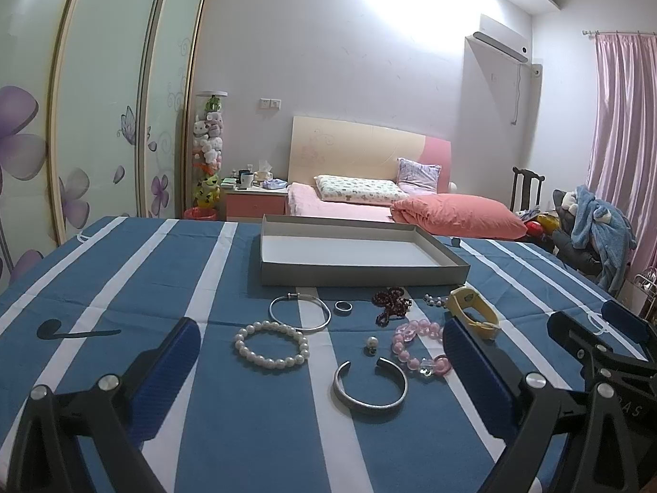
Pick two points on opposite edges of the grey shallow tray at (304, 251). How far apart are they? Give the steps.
Physical span ≈ 34.7 cm
Edge pixels: (260, 249), (461, 257)
Span in pixels = √((461 - 260)² + (257 - 249)²) = 201 px
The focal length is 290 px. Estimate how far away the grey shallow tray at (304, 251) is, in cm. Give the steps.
Distance = focal length × physical span / span in pixels = 290 × 34.7 / 201 = 50.1 cm
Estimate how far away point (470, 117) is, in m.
2.507
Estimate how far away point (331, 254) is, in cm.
50.3
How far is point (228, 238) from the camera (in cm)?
51.6
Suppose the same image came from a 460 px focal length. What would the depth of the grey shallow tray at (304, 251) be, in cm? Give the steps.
Distance = focal length × physical span / span in pixels = 460 × 34.7 / 201 = 79.4 cm
